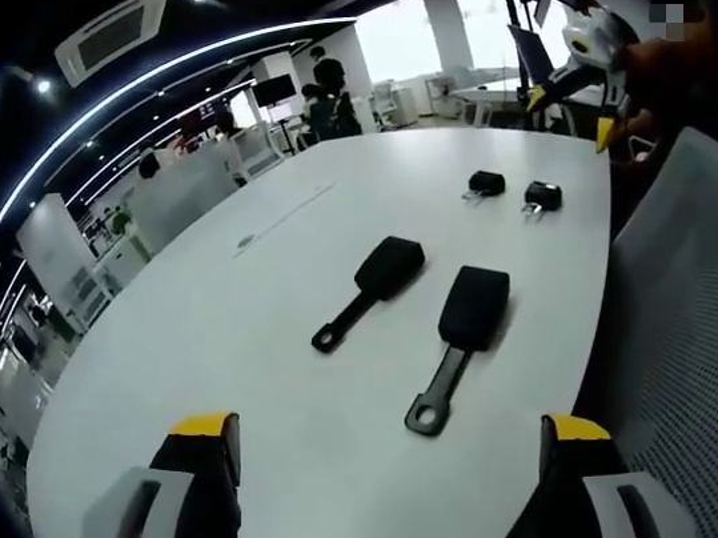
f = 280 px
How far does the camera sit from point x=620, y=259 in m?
about 0.222 m
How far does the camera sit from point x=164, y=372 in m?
about 0.324 m
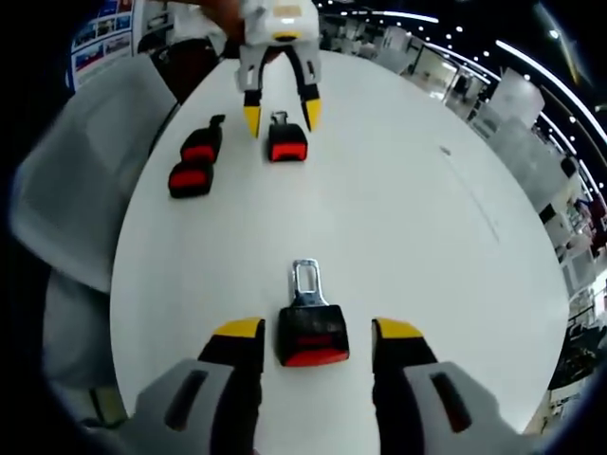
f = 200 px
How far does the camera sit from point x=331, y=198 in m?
about 0.229 m
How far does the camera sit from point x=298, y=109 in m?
about 0.348 m
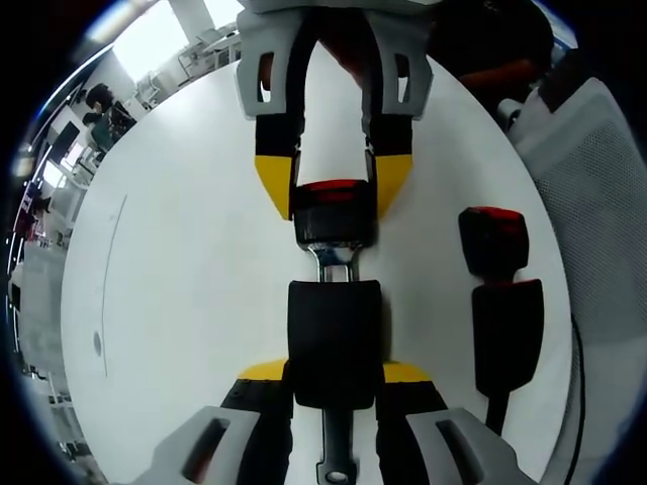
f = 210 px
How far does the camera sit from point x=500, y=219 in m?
about 0.109 m
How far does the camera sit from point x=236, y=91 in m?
about 0.249 m
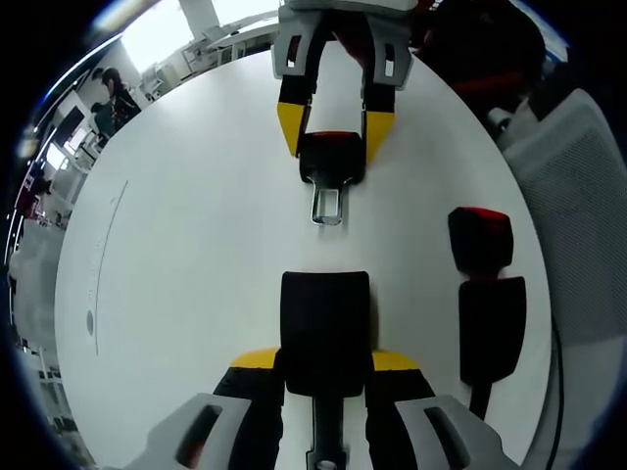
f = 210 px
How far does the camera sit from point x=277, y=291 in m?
about 0.142 m
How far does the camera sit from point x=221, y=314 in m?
about 0.140 m
